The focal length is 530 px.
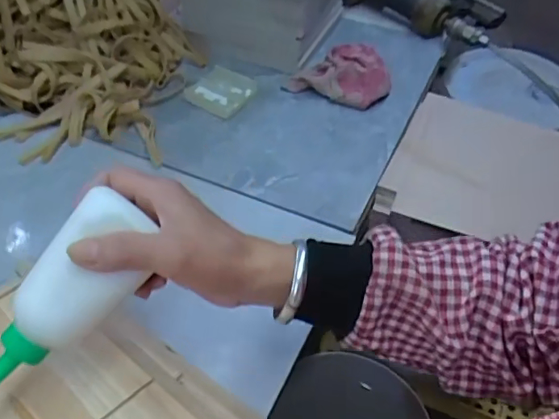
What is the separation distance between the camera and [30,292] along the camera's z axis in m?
0.307

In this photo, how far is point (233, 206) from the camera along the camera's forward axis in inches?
22.37

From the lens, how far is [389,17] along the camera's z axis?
837mm

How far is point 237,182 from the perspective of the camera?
0.581 m

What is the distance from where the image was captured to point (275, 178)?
0.584 m

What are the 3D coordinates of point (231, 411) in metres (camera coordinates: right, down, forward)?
(-0.037, 0.155, 0.395)

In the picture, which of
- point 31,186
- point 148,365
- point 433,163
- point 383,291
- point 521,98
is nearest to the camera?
point 383,291

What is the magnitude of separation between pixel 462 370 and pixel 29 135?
0.529 meters

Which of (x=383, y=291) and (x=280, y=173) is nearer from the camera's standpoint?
(x=383, y=291)

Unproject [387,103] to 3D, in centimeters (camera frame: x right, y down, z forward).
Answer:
(13.5, -13.2, 68.8)

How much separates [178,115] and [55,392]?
1.275 ft

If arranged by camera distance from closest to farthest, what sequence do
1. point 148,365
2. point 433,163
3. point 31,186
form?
point 148,365
point 31,186
point 433,163

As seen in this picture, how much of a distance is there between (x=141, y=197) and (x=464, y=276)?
0.220 meters

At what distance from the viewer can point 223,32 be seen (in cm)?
74.0

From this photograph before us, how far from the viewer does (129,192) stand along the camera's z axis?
0.346m

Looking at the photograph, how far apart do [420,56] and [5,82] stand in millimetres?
547

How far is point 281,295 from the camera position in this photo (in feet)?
1.148

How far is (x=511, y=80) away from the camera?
129.3 cm

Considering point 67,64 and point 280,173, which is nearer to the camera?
point 280,173

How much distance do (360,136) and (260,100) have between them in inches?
5.41

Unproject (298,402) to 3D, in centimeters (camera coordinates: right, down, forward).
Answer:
(2.8, 28.1, 75.7)

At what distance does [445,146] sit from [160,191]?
1.354 ft

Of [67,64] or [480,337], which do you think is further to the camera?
[67,64]
